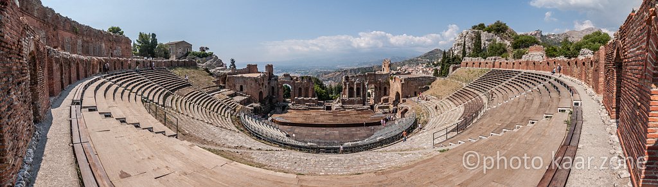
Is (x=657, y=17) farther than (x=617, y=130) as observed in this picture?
No

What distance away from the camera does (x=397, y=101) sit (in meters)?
38.5

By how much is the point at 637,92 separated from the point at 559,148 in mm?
1837

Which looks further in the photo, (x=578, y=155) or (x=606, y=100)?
(x=606, y=100)

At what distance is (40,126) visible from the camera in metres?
7.64

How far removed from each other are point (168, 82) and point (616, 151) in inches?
1075

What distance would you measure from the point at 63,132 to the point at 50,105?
3753 mm

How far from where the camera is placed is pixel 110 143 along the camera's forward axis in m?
6.69

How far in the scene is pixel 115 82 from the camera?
1750 centimetres

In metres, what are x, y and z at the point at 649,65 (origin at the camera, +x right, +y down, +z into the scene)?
(4.72, -0.42, 4.41)

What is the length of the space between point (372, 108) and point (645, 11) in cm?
3547

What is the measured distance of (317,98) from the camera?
39.9 m

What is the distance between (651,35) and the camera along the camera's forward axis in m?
4.42

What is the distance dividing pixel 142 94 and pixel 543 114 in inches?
755

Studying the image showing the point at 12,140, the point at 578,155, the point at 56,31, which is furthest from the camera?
the point at 56,31

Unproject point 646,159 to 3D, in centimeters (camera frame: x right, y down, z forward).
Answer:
(450, 93, 424)

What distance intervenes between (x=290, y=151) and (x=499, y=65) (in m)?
28.7

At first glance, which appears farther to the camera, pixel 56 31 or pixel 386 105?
pixel 386 105

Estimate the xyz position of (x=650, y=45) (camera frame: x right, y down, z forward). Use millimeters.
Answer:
(4722, -708, 4398)

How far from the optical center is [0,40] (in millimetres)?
5016

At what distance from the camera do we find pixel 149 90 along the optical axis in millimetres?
19328

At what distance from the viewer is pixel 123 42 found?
38.1m

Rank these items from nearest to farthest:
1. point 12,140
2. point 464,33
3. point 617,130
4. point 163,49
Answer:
point 12,140 < point 617,130 < point 163,49 < point 464,33
